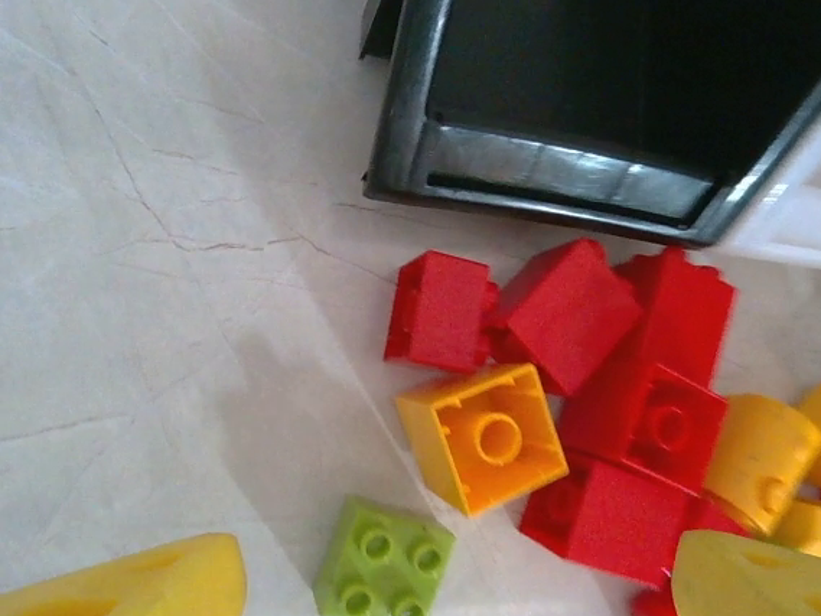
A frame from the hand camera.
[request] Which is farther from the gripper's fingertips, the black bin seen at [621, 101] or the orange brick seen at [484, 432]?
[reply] the black bin
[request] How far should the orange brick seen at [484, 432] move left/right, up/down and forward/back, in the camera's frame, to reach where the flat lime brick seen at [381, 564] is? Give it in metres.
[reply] 0.029 m left, 0.039 m down, 0.004 m forward
